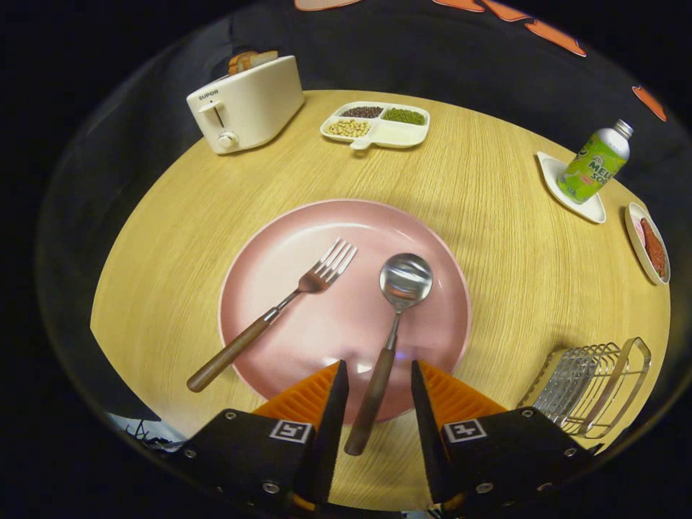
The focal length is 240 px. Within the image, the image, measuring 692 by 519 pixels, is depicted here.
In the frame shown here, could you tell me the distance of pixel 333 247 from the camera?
0.717ft

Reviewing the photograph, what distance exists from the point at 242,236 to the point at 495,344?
0.29 metres

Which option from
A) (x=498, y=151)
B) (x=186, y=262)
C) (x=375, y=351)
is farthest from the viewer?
(x=498, y=151)

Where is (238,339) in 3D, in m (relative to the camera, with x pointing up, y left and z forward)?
(-0.068, 0.084, 0.157)

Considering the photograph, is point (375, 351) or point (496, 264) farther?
point (496, 264)

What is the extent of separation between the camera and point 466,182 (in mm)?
256

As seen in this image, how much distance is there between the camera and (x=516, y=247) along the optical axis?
0.21 meters

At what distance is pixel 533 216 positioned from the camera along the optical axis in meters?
0.22

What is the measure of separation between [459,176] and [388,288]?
0.681ft

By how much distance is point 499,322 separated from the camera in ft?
0.58

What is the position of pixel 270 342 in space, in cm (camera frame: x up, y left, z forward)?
(-8.1, 6.7, 18.6)

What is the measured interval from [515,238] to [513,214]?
4.0 centimetres

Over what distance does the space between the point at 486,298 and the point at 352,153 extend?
10.51 inches

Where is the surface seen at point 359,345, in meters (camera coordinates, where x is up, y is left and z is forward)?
(-0.080, -0.009, 0.179)

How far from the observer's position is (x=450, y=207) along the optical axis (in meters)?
0.24

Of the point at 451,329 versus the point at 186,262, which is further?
the point at 186,262

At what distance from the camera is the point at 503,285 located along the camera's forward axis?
19.2 cm

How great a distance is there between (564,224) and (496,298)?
17.9cm

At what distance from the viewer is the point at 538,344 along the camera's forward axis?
0.518ft

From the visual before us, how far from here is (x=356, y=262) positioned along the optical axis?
21.2 cm

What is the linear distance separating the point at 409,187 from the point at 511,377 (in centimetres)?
25.9

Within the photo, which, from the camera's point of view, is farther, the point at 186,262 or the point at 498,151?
the point at 498,151

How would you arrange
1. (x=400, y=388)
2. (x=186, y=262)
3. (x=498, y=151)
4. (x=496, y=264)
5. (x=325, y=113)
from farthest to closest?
1. (x=325, y=113)
2. (x=498, y=151)
3. (x=186, y=262)
4. (x=496, y=264)
5. (x=400, y=388)
